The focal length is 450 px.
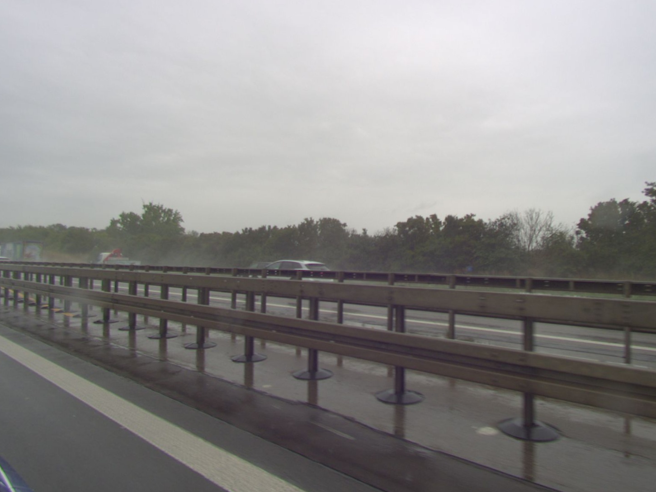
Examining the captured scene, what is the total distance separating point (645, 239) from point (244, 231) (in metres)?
36.7

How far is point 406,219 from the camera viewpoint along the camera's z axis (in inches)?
1314

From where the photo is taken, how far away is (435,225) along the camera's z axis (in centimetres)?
3443

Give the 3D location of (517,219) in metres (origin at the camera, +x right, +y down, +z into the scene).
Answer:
(13.13, -1.75, 30.40)

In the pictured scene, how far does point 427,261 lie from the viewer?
105 feet

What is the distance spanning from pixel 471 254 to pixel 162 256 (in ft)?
142

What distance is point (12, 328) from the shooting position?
9582 millimetres

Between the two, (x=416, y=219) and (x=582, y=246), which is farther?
(x=416, y=219)

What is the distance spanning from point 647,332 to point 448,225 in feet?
102

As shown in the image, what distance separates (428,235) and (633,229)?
12897 millimetres

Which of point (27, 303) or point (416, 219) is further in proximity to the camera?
point (416, 219)

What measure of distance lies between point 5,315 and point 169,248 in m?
50.4

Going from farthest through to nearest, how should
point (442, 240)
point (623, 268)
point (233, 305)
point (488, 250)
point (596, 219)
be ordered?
1. point (442, 240)
2. point (488, 250)
3. point (596, 219)
4. point (623, 268)
5. point (233, 305)

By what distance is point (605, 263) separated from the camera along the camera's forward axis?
24600mm

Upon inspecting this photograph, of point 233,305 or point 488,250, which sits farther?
point 488,250

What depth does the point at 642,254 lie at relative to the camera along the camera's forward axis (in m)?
23.6

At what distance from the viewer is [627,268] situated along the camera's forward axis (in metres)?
23.8

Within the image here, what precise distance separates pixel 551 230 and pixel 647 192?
5363mm

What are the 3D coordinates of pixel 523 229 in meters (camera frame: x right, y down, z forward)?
(13.31, -1.05, 29.91)

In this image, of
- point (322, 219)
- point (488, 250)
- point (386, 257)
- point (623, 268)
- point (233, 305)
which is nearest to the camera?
point (233, 305)

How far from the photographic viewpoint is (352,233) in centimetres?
3952

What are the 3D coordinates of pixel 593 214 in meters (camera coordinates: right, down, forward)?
(15.82, -1.83, 25.92)

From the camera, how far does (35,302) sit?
46.0 feet
